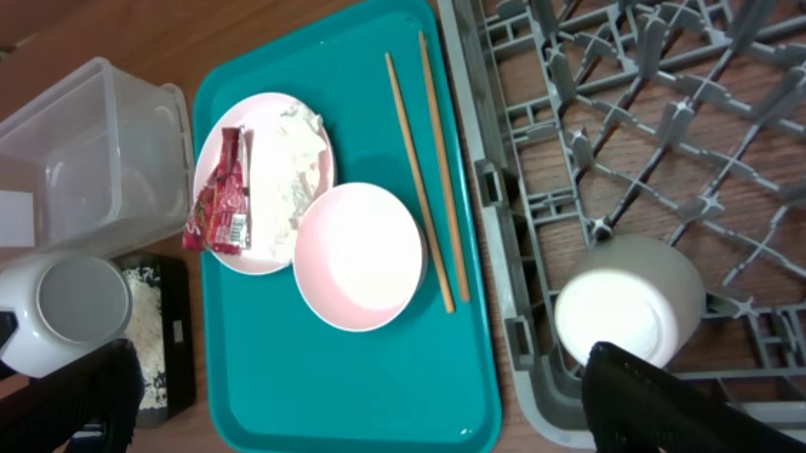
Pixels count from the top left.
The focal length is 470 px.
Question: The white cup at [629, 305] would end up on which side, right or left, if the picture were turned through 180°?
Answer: left

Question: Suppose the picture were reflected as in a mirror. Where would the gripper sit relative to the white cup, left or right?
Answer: right

